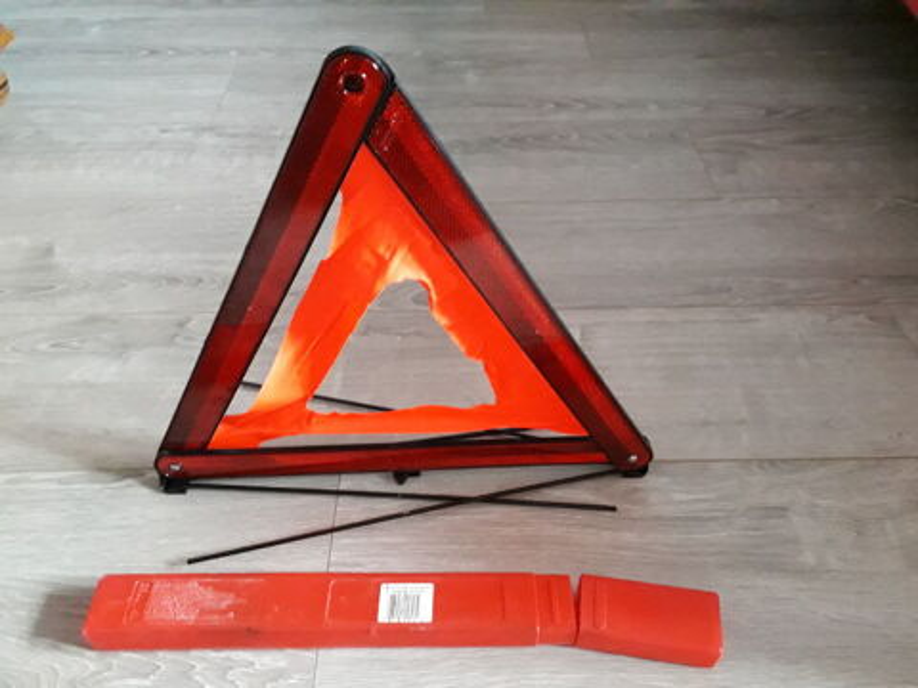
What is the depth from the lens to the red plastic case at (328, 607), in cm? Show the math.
Edge pixels: (85, 613), (575, 610)
Physical size across the view ≈ 37.5 cm
Size in the image = √((575 - 85)² + (613 - 610)²) = 490 px
Focal length ≈ 720 px
Depth = focal length × physical size / size in the image = 720 × 37.5 / 490 = 55.1 cm
